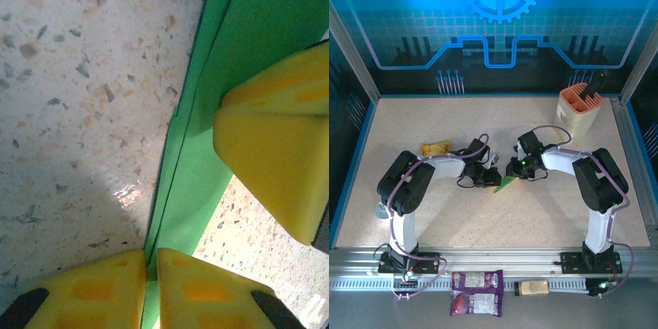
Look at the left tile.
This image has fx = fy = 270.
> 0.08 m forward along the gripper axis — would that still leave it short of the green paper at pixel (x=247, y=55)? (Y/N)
N.
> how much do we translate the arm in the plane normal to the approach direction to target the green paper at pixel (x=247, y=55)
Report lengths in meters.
right: 0.035, up: 0.064
